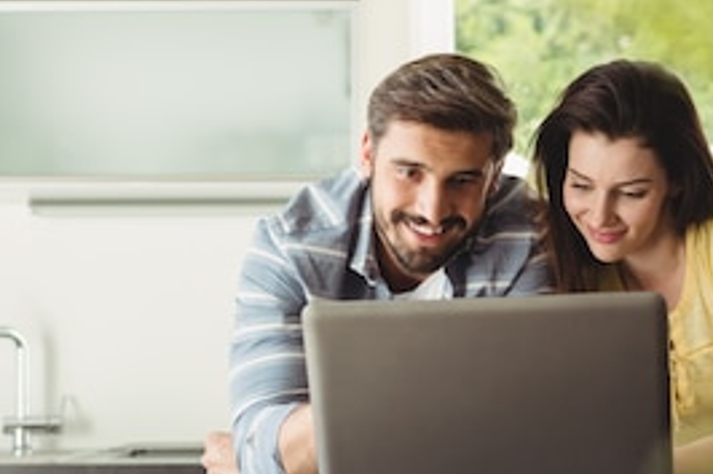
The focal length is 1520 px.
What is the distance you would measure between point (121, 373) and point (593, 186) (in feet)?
6.14

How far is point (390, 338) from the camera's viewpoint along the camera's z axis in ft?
4.67

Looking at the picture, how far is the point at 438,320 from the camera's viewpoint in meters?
1.41

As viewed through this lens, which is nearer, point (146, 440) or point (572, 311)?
point (572, 311)

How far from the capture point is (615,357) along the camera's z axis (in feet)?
4.53

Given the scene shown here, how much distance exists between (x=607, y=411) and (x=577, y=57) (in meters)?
2.73

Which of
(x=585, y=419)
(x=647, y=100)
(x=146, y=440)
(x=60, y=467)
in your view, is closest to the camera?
(x=585, y=419)

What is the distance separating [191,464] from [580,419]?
5.94 ft

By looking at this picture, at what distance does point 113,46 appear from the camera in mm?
3548

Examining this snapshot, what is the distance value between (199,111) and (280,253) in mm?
1329

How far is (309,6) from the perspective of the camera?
3492mm

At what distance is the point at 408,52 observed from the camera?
3.81 m

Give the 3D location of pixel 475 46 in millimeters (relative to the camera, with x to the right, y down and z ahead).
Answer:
(312, -498, 3956)

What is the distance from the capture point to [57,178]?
3.51 meters

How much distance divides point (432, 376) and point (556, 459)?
14cm

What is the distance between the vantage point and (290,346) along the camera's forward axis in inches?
86.7

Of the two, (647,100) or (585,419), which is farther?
(647,100)

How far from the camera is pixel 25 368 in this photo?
3.73m

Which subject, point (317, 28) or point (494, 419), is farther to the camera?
point (317, 28)

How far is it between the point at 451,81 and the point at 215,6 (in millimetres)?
1422

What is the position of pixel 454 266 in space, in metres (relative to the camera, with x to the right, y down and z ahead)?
(0.15, 0.05, 2.33)

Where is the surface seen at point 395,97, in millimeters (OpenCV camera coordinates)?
(57, -204, 2220)

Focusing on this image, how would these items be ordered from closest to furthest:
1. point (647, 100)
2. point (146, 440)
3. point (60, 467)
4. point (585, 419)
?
point (585, 419) → point (647, 100) → point (60, 467) → point (146, 440)
